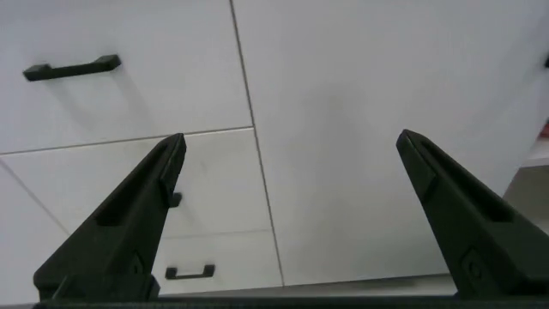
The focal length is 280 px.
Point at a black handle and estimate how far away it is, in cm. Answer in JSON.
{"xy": [40, 72], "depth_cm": 29.5}
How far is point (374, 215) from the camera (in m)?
0.465
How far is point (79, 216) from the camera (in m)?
0.466
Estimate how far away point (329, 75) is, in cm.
31.5
